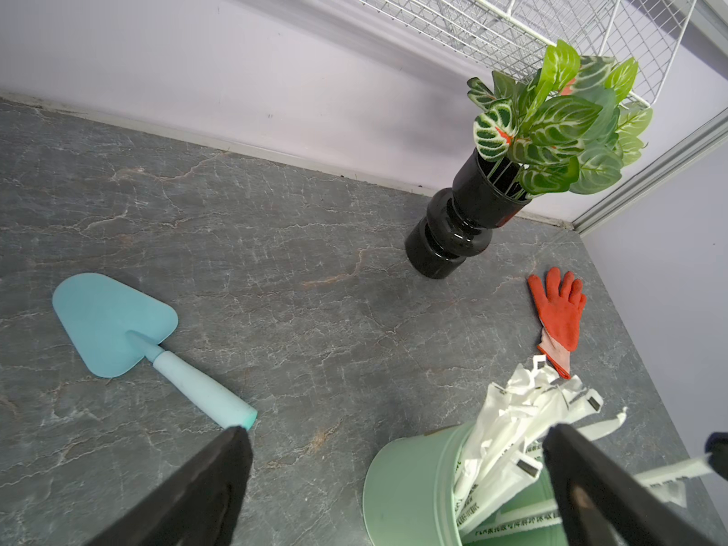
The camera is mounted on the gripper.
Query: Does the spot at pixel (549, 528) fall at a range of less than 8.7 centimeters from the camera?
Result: no
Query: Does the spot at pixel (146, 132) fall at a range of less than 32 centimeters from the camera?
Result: no
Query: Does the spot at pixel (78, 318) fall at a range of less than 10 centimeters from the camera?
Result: no
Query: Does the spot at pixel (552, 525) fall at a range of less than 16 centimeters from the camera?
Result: no
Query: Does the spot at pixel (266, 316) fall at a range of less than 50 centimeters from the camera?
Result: yes
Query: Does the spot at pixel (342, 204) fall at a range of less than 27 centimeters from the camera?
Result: no
